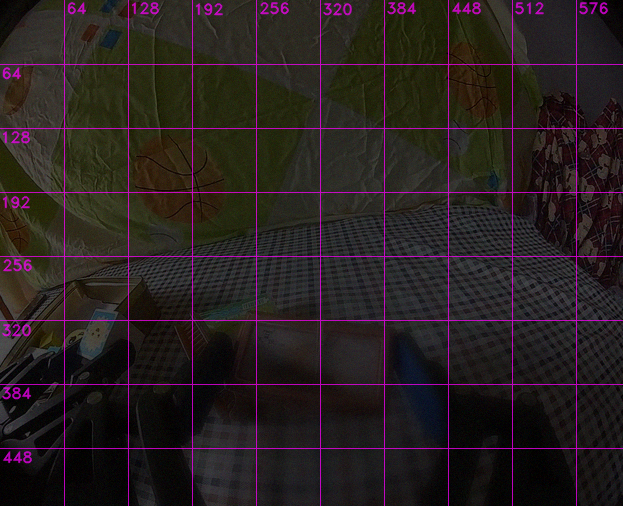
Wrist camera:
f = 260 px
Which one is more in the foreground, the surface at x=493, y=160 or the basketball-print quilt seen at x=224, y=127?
The basketball-print quilt seen at x=224, y=127 is closer.
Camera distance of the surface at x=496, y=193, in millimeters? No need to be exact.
409 mm or so.
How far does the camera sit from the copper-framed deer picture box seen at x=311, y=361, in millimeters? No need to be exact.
Approximately 100 mm.
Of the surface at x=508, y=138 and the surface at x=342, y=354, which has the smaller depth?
The surface at x=342, y=354, it seems.
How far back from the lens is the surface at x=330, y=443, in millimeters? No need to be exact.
Roughly 126 mm.
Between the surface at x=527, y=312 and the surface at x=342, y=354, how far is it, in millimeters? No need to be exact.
223 mm or so.
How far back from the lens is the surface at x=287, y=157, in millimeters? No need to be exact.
Somewhere near 364 mm.
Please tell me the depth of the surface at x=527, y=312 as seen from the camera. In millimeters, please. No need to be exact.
Depth: 185 mm.
